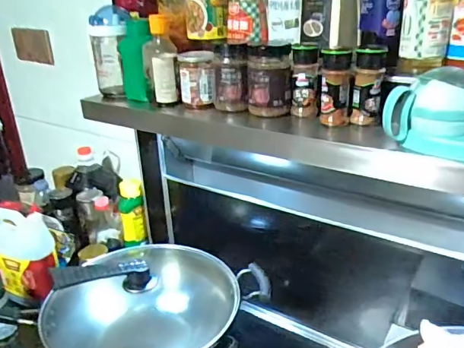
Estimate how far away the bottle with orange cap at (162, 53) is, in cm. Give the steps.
Edge pixels: (158, 13), (162, 105)
True size ≈ 15.2 cm
Apparent size = sqrt((162 - 158)^2 + (105 - 13)^2) = 92 px
Focal length ≈ 440 px
Distance = focal length * true size / apparent size = 440 * 15.2 / 92 = 72.7 cm
